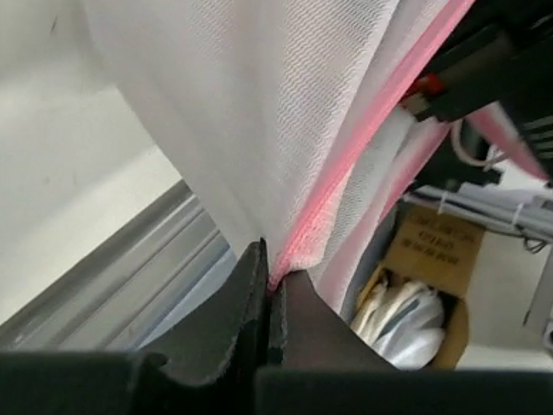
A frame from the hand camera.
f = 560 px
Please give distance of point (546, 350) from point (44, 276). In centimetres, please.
84.3 centimetres
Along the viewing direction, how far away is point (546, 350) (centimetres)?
87.4 centimetres
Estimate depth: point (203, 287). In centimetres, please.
38.5 centimetres
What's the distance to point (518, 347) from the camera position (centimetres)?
91.1 centimetres
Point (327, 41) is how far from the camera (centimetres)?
12.6 centimetres
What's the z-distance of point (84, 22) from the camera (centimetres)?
22.6 centimetres
